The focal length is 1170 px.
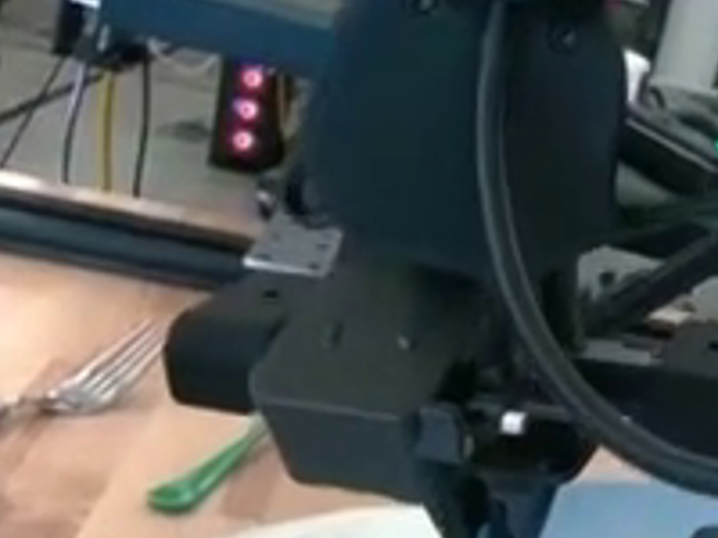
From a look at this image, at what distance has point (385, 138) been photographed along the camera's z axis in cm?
24.2

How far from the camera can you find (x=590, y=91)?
228 mm

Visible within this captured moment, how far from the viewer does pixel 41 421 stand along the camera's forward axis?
1.418 feet

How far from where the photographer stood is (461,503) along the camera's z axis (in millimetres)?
269

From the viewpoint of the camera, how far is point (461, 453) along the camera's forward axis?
0.825 ft

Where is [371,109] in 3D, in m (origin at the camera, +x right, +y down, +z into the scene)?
(0.004, -0.031, 0.241)

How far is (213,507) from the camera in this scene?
0.394 meters

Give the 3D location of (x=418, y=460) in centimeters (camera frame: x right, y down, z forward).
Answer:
(1.3, 4.2, 25.9)

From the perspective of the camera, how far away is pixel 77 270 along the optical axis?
55.6cm

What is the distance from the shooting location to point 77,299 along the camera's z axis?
0.527 meters

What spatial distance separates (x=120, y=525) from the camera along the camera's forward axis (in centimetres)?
37.8

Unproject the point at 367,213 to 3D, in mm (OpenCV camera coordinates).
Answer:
(3, -11, 248)
